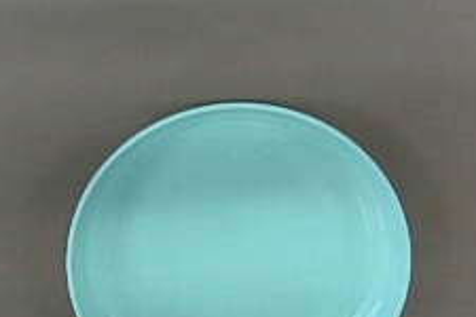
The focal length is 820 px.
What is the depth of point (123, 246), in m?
0.486
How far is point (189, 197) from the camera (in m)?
0.482
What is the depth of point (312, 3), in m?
0.465
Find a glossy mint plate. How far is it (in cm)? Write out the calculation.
Pixel: (240, 241)
Endpoints: (68, 260), (409, 260)
Size in pixels = 409 - 68 = 341 px
Physical size ~ 19.7 cm
Distance = focal length * physical size / size in pixels = 820 * 19.7 / 341 = 47.4 cm
